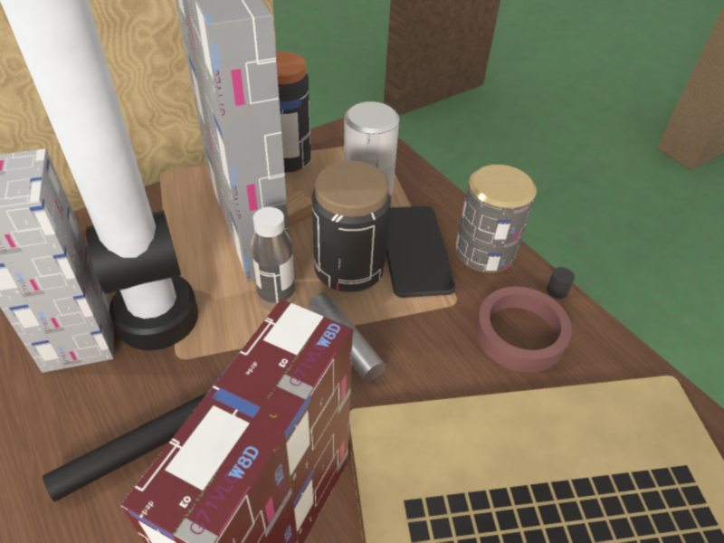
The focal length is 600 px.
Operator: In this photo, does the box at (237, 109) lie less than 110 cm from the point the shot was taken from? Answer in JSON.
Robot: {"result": true}
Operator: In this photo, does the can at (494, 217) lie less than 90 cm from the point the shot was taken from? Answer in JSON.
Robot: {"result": true}
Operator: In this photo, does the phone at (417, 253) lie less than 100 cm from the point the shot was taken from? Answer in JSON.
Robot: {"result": true}
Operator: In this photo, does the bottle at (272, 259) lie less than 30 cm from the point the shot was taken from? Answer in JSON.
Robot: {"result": false}
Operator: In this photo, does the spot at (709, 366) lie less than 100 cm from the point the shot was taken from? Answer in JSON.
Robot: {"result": false}
